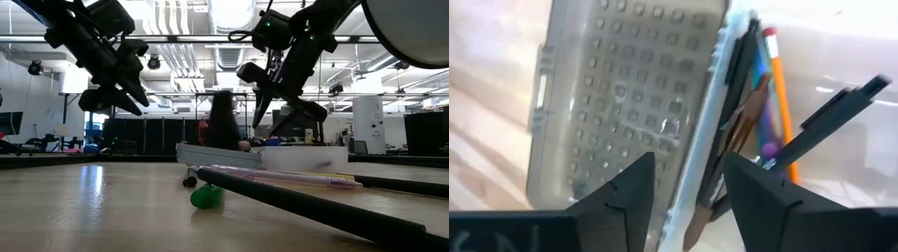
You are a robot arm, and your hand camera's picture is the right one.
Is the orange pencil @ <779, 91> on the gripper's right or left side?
Right.
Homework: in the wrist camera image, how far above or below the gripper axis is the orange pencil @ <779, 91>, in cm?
Up by 2.4cm.
